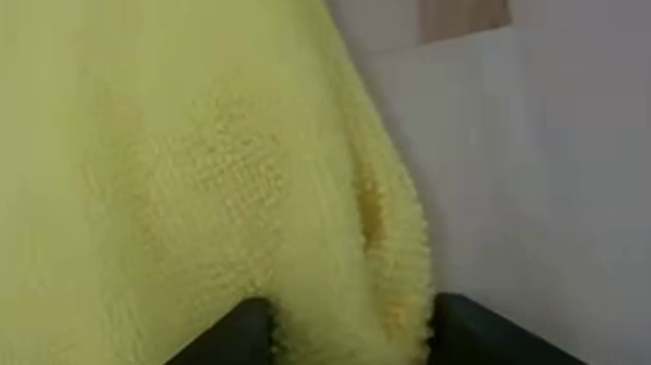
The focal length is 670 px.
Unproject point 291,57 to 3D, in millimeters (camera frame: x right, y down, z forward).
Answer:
(-6, -20, 110)

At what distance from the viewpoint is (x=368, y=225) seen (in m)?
0.10

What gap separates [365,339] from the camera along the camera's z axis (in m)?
0.10

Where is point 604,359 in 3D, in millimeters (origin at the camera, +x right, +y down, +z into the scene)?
(40, 26, 98)

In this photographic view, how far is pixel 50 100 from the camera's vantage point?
0.12m

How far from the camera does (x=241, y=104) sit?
4.32 inches

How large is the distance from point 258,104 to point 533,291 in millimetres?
52

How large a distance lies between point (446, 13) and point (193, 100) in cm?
4.3

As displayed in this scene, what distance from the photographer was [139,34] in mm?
117

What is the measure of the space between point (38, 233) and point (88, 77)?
29 millimetres

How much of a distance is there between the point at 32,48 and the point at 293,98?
5.2 cm

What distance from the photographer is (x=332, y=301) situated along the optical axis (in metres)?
0.10

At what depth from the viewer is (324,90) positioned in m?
0.11

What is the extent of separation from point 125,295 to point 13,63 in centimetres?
5.0

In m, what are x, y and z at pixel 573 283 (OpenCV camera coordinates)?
(0.036, 0.015, 0.100)

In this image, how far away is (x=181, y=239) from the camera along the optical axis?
10.9 centimetres

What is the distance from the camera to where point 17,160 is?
4.69 inches
